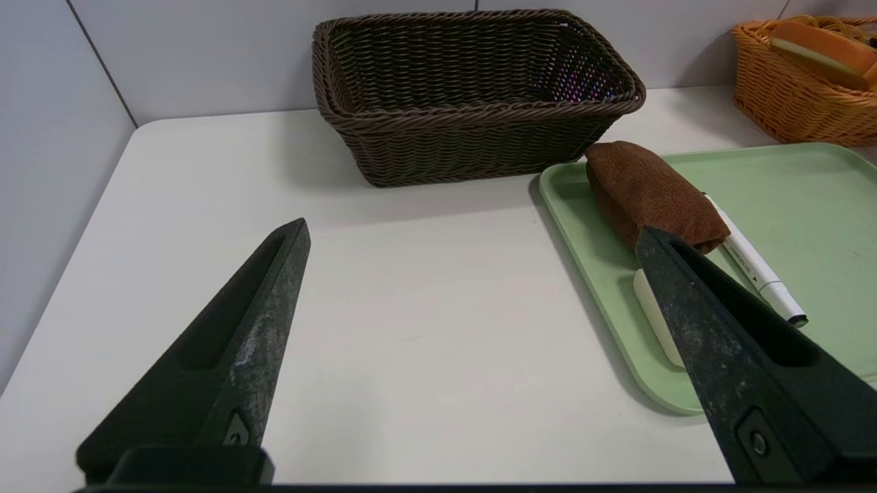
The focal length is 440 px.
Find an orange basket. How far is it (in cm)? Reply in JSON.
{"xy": [805, 110], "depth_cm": 48.1}
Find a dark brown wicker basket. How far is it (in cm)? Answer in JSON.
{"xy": [467, 94], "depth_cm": 54.2}
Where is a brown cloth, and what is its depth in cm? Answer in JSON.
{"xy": [644, 194], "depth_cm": 36.1}
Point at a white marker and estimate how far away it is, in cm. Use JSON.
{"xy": [762, 276], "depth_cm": 36.2}
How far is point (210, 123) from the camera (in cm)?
52.0
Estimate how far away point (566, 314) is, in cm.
35.0
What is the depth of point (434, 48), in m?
0.499
